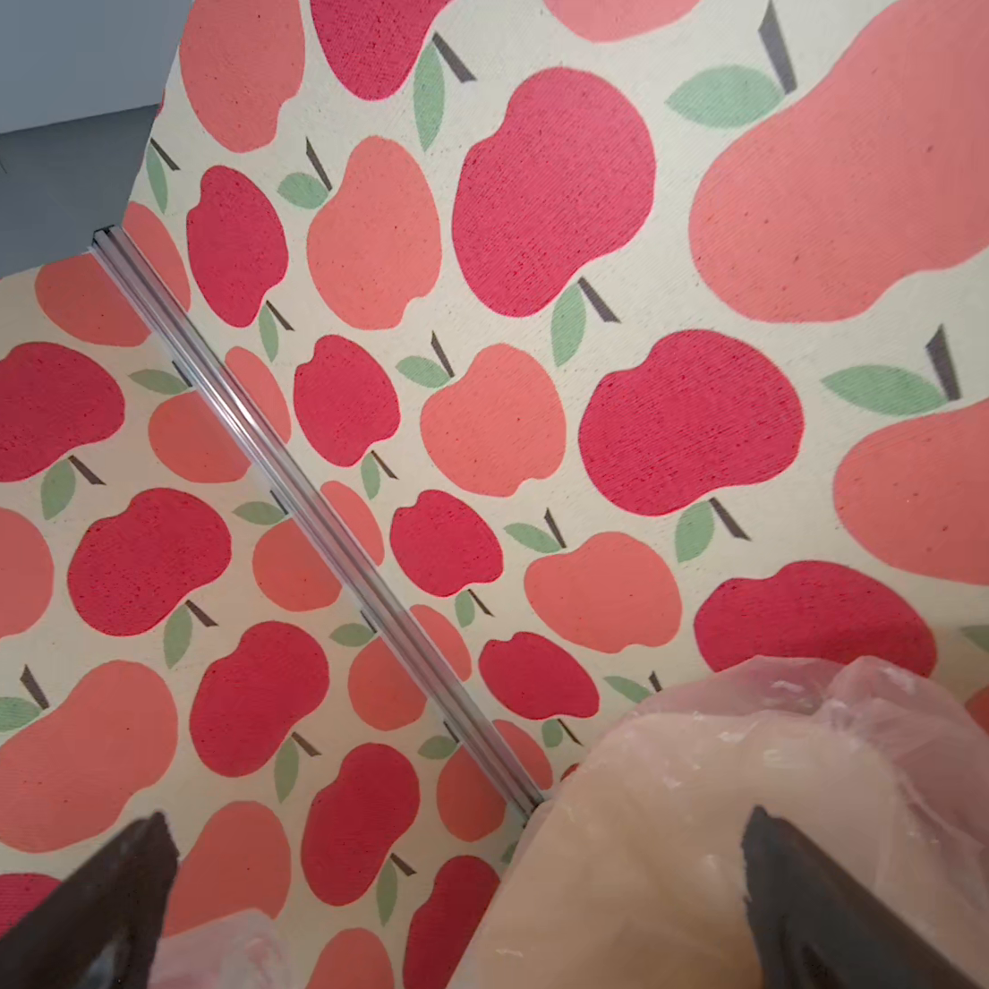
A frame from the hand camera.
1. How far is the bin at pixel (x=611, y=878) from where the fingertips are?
approximately 378 millimeters
